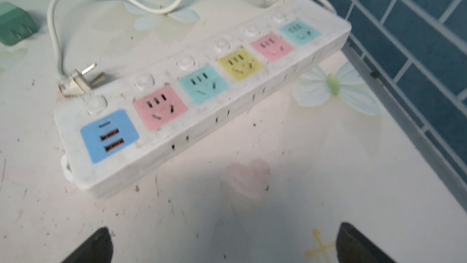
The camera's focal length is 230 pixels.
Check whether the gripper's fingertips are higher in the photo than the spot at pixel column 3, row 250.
Yes.
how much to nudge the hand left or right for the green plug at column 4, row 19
24.5 centimetres to the left.
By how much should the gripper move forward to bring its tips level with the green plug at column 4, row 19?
Roughly 21.6 centimetres.
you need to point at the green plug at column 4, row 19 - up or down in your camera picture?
Up.
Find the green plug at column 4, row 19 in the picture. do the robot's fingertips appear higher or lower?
Lower.
